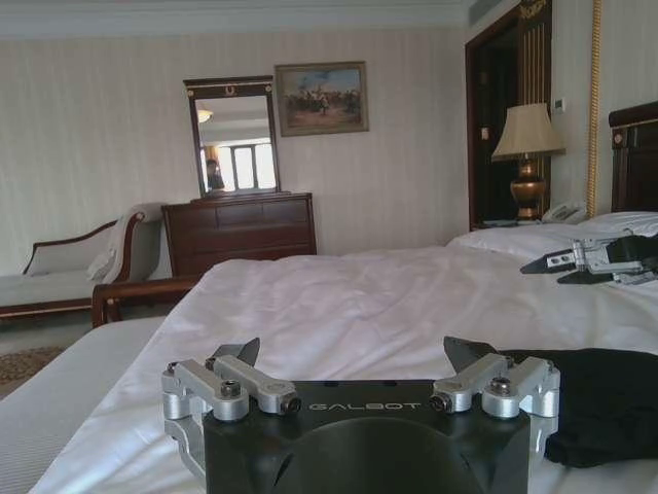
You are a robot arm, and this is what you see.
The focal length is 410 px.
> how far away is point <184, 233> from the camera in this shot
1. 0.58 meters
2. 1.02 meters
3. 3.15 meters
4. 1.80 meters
3.
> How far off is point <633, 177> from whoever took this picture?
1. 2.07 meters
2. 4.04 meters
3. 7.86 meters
1.
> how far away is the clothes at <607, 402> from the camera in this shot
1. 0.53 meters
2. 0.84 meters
1.
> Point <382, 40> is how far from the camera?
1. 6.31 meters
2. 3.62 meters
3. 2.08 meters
2.
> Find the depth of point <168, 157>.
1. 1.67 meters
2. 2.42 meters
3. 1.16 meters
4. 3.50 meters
4.
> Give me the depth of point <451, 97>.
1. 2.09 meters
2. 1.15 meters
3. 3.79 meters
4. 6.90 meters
3.
